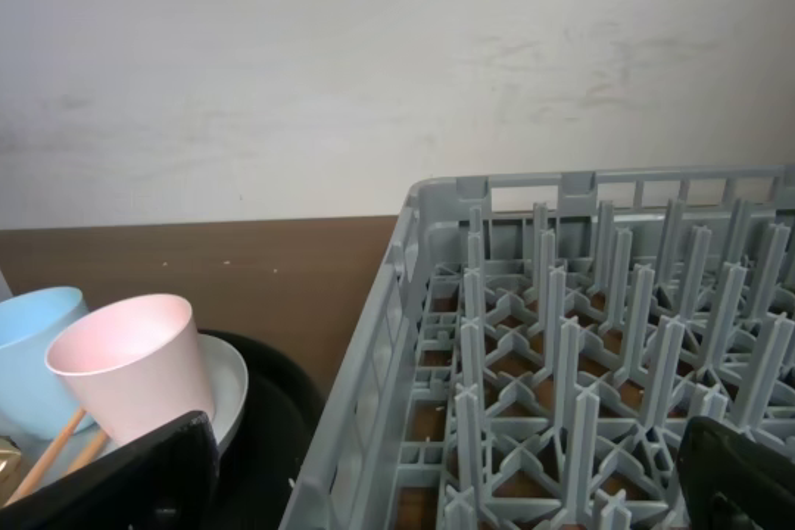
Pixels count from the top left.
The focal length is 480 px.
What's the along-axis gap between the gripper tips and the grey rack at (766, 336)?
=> 14.0 cm
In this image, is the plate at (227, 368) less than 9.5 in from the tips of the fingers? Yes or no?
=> no
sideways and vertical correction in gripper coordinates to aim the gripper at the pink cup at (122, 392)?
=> left: 17.0 cm, down: 9.6 cm
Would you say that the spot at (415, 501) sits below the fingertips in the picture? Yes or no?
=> yes
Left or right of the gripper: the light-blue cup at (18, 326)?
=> left
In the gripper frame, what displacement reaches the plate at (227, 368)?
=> left: 16.1 cm, down: 14.8 cm, forward: 21.9 cm
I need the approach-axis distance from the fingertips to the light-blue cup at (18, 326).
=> 20.4 cm
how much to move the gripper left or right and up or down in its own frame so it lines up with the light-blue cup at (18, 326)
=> left: 29.2 cm, down: 10.3 cm
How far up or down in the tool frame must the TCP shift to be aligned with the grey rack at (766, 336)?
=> down: 6.7 cm
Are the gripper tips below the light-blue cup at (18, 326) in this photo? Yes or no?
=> yes
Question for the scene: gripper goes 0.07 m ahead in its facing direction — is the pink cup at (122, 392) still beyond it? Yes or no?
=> yes
